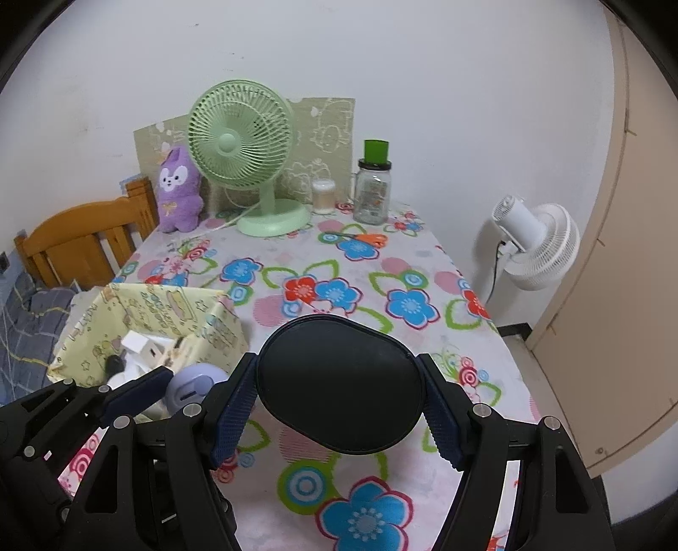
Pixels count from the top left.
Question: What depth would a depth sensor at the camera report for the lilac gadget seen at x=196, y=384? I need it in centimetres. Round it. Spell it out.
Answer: Thirteen centimetres

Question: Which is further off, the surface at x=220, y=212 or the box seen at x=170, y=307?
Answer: The surface at x=220, y=212

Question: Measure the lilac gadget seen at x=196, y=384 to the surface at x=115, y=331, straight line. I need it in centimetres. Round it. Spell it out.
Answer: Twenty-five centimetres

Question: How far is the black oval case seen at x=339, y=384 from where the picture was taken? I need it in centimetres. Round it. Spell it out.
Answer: Ten centimetres

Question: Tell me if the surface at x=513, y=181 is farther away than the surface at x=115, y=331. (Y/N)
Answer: Y

